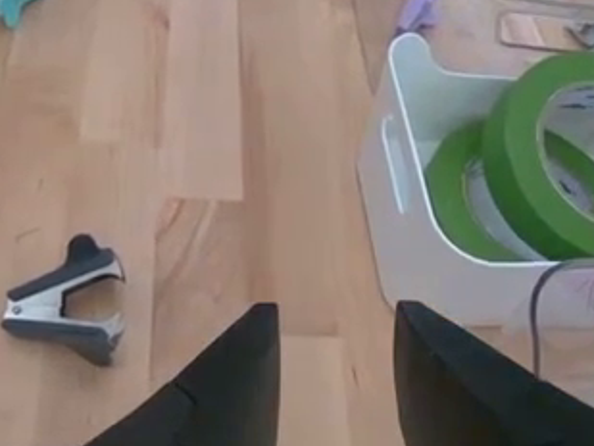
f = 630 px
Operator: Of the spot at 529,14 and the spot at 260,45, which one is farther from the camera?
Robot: spot at 529,14
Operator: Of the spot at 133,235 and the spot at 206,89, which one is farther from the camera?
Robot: spot at 206,89
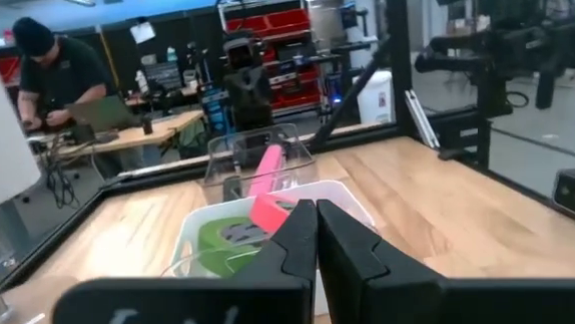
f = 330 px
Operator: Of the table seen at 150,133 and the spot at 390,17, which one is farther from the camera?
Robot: table seen at 150,133
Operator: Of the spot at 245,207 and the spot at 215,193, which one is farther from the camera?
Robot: spot at 215,193
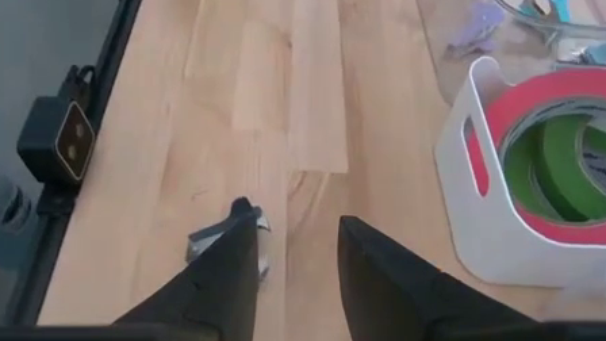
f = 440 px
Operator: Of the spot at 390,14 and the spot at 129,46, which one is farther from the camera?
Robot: spot at 390,14
